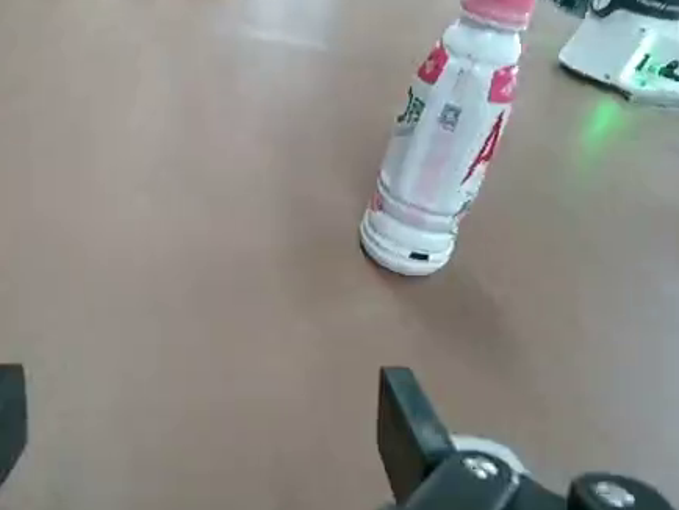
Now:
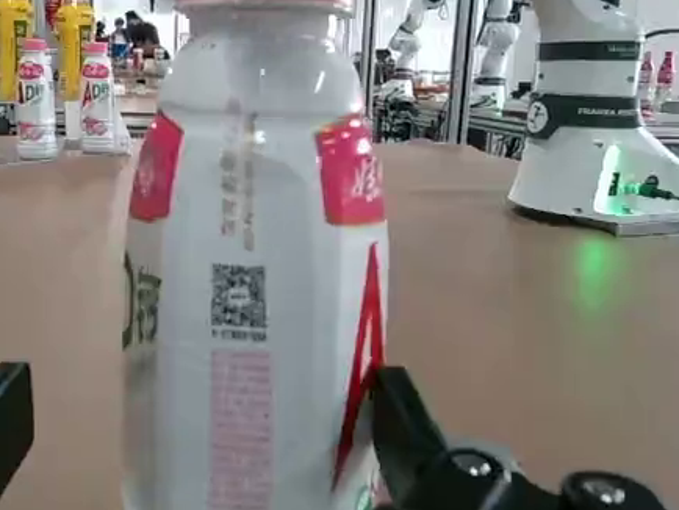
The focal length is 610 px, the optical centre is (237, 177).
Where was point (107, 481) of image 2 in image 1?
[325, 181]
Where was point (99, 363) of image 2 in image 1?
[297, 126]
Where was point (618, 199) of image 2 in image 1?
[641, 74]
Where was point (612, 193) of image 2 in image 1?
[638, 68]
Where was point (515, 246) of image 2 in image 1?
[552, 96]
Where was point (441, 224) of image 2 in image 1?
hidden
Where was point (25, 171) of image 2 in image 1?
out of view
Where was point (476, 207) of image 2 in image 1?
[531, 59]
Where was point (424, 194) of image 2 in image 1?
hidden
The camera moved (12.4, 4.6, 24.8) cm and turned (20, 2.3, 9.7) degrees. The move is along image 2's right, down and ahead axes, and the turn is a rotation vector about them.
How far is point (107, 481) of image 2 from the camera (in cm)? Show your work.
In image 1: (325, 181)
Lens distortion: small
Without the rotation = (325, 181) rotated by (-20, -2.3, -9.7) degrees = (323, 388)
Parallax in x = 323 - 107 = 216 px
Pixels from centre = 323 - 237 = 86 px
Depth = (focal length × move right - pixels from centre × move ahead) / parallax = (610 × 12.4 - 86 × 24.8) / 216 = (7564 - 2132.8) / 216 = 5431.2 / 216 = 25.1 cm
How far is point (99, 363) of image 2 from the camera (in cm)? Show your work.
In image 1: (297, 126)
Lens distortion: small
Without the rotation = (297, 126) rotated by (-20, -2.3, -9.7) degrees = (282, 334)
Parallax in x = 282 - 99 = 183 px
Pixels from centre = 282 - 237 = 45 px
Depth = (focal length × move right - pixels from centre × move ahead) / parallax = (610 × 12.4 - 45 × 24.8) / 183 = (7564 - 1116) / 183 = 6448 / 183 = 35.2 cm
